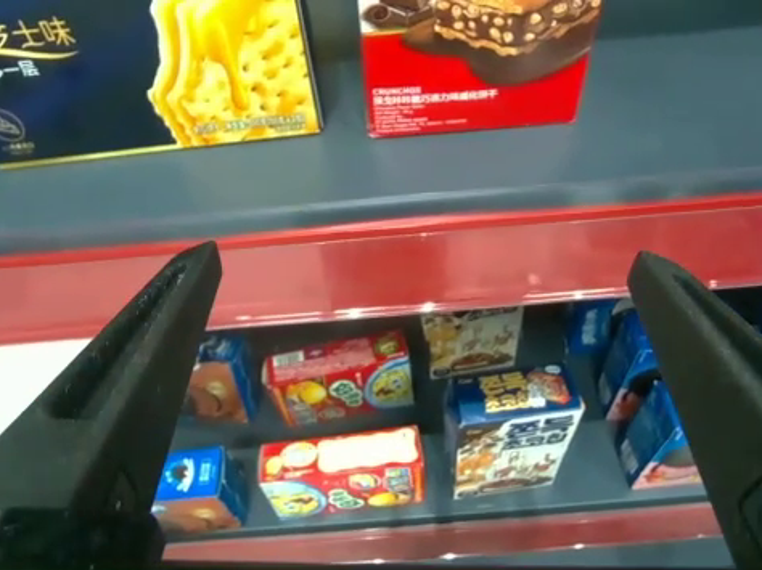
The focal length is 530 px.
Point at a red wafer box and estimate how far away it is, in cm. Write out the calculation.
Position in the image: (473, 61)
Edge pixels: (365, 68), (585, 68)
Size in pixels = 585 − 365 = 220 px
Physical size ≈ 9.4 cm
Depth = focal length × physical size / size in pixels = 530 × 9.4 / 220 = 22.6 cm
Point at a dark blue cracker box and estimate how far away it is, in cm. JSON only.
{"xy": [201, 487], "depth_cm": 45.2}
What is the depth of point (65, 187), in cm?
23.8
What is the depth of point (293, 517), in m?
0.499
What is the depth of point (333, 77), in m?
0.282
